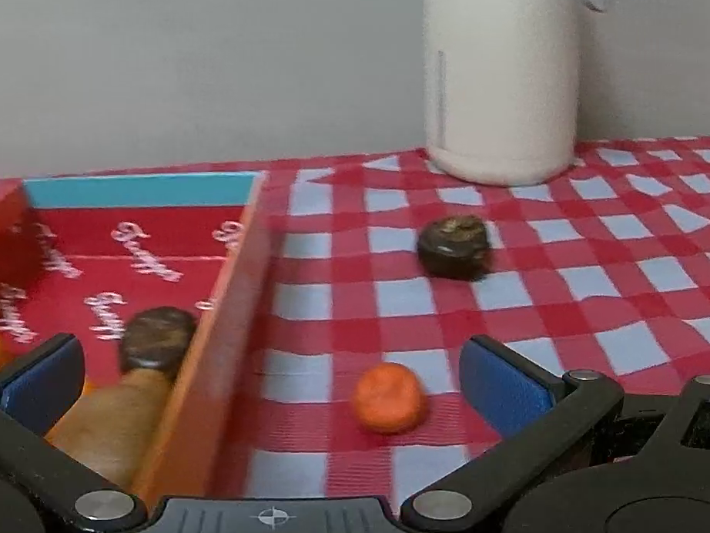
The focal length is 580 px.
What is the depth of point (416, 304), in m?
0.302
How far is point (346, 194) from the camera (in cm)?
43.5
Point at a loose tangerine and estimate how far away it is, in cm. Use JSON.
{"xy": [388, 397], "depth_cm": 21.5}
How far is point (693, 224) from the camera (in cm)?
33.0
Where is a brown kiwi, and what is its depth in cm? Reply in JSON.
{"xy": [113, 427], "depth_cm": 17.0}
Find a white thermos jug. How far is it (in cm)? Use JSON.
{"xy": [502, 15], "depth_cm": 37.1}
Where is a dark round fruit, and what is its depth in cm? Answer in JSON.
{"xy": [157, 335], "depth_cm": 25.2}
